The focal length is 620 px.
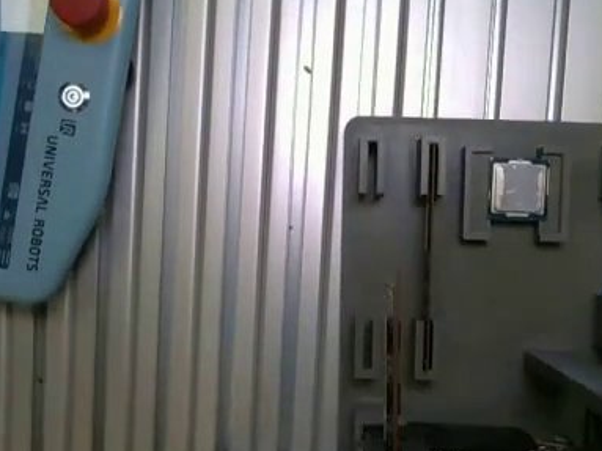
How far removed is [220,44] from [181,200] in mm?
99

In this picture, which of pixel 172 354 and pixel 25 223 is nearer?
pixel 25 223

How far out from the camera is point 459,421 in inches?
14.76

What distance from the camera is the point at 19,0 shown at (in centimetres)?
37.8

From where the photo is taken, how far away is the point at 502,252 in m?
0.379

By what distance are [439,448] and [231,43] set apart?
0.889 feet

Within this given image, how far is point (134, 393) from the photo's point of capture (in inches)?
15.57

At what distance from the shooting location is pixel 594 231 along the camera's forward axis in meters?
0.375

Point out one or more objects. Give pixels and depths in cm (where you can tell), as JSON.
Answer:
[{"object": "small square chip", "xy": [519, 189], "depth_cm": 36.9}, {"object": "ram", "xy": [392, 362]}]

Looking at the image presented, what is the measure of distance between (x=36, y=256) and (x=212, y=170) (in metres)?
0.115

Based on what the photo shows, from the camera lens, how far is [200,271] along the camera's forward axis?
39.6 cm

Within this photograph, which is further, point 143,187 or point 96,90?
point 143,187

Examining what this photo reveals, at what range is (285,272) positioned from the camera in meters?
0.393

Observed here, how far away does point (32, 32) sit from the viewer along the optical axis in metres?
0.377

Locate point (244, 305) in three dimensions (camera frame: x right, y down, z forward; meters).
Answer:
(-0.035, 0.051, 0.394)

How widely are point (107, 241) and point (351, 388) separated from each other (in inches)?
7.06

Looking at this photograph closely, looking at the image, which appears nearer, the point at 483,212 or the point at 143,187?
the point at 483,212

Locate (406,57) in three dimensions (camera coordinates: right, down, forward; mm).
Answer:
(66, -104, 395)
